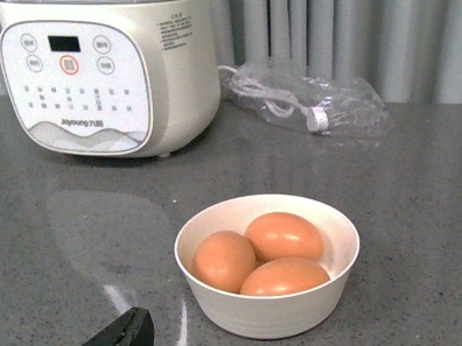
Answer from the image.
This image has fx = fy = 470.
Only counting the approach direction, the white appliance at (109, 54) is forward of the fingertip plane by 15in.
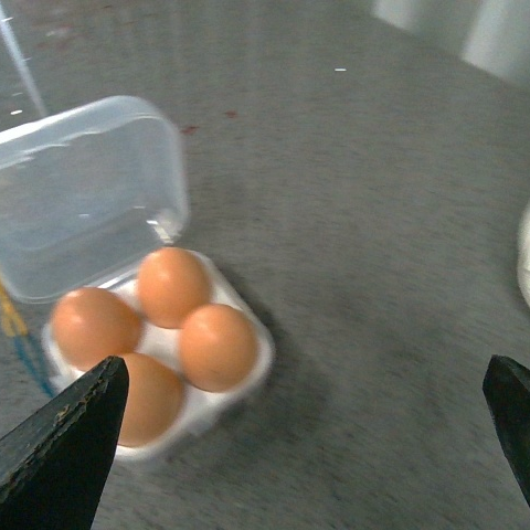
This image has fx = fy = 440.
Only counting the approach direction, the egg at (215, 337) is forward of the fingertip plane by 4in.
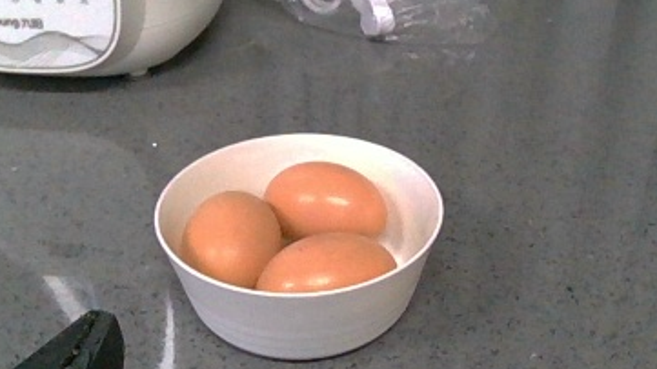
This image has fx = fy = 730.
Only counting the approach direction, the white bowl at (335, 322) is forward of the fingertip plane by 5in.
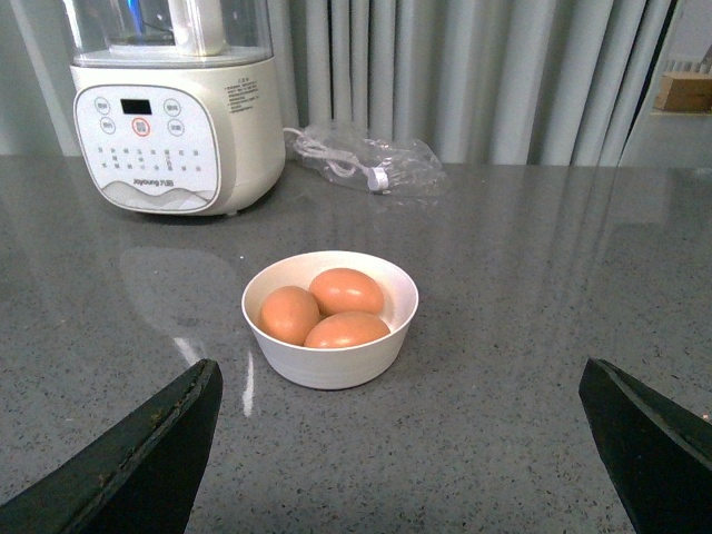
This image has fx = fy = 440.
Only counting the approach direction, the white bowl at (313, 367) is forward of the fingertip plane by 5in.
